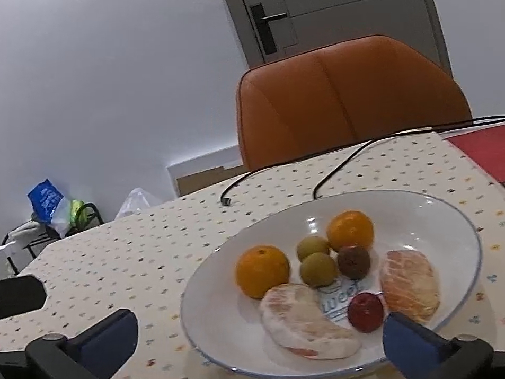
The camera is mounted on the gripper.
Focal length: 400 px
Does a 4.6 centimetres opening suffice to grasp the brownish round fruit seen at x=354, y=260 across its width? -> Yes.
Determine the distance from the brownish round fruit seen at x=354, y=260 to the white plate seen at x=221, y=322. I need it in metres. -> 0.102 metres.
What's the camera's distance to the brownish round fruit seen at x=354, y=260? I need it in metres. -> 0.274 metres.
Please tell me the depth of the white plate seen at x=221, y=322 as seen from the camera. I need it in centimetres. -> 26.7 centimetres.
